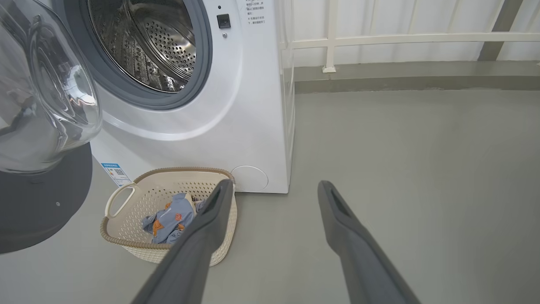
**Say the depth of pixel (476, 130). (in centimeters) A rough figure will do. Leave out the unit.**
77

**Based on this photo, what's the distance between pixel (481, 213) and pixel (457, 9), in centimeters? A rough figure will do. Leave out the unit.**
90

**Which one is less deep in the scene, pixel (287, 280) or pixel (178, 38)?**
pixel (287, 280)

**Depth of pixel (134, 146) from the viewer, in centimeters? A rough figure will do. Leave out the unit.**
57

**Hey, which is nearer the camera, pixel (457, 9) or pixel (481, 213)?**
pixel (481, 213)

**pixel (104, 58) further than 30 centimeters from cam**
Yep.

